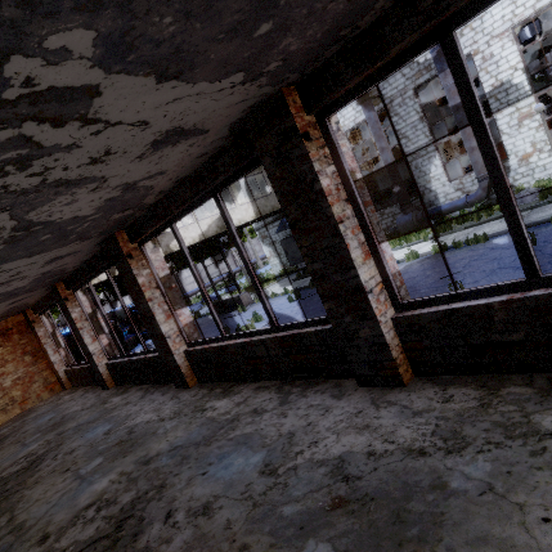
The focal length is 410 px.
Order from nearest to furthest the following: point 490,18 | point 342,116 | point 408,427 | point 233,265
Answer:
point 408,427 → point 490,18 → point 342,116 → point 233,265

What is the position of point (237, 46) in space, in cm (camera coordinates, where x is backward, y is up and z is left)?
(-281, 149, 27)

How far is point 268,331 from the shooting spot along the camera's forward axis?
5957 mm

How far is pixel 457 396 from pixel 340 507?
1539 millimetres

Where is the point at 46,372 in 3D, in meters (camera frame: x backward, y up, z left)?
(-14.24, -3.57, 8.45)

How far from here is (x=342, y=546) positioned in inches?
102

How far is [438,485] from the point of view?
2796 millimetres

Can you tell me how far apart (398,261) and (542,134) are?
29.9ft

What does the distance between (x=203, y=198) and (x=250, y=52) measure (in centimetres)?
301

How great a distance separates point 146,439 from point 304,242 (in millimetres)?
3852

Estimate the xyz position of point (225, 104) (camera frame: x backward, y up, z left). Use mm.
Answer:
(-3743, 1503, 464)

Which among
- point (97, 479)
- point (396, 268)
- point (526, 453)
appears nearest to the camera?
point (526, 453)

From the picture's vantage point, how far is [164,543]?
3.28 metres

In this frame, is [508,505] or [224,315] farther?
[224,315]

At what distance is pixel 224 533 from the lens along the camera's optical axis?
3127 millimetres

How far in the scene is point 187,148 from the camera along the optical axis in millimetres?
4451

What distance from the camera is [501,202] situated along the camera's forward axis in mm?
3499

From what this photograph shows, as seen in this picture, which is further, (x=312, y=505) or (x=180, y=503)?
(x=180, y=503)

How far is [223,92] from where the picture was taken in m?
3.43

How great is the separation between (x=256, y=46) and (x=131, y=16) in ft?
3.79

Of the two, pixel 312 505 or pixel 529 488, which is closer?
pixel 529 488

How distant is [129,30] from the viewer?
208 centimetres

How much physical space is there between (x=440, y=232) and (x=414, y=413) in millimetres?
17024
